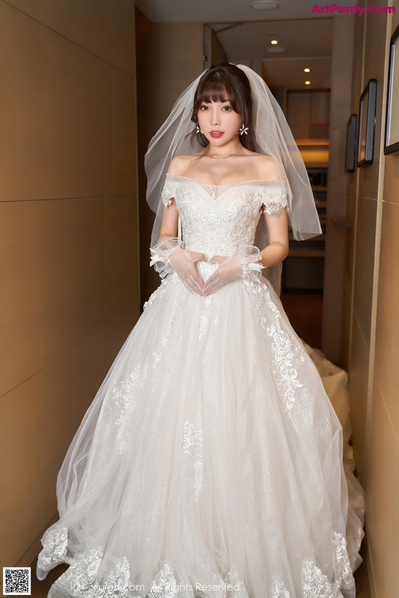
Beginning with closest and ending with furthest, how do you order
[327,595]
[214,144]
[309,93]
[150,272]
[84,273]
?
[327,595] < [214,144] < [84,273] < [150,272] < [309,93]

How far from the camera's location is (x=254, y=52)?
17.9 ft

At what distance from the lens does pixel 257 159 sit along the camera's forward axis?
218cm

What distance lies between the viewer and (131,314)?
3396 mm

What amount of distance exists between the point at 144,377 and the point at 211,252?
0.53 m

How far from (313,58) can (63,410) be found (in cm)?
472

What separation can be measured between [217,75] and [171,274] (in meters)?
0.76

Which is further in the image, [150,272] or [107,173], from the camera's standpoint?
[150,272]

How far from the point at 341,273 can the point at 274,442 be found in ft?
9.10

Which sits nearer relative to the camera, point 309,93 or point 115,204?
point 115,204

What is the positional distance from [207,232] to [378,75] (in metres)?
1.10

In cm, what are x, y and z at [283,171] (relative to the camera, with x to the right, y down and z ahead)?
(32, -49, 218)

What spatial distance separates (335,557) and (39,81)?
2.01 metres

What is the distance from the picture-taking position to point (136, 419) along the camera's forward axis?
6.73 feet

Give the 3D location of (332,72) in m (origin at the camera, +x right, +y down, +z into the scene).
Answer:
(0.99, -1.69, 4.24)

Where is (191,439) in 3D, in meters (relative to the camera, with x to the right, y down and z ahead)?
(-0.03, 0.47, 1.90)

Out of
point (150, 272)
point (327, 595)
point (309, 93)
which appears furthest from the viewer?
point (309, 93)

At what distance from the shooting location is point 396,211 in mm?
1822

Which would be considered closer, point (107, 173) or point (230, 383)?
point (230, 383)

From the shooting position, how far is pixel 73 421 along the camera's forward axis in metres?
2.58

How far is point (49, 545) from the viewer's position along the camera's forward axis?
80.9 inches

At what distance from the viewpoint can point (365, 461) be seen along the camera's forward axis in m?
2.46

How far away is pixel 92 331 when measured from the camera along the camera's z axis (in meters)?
2.77
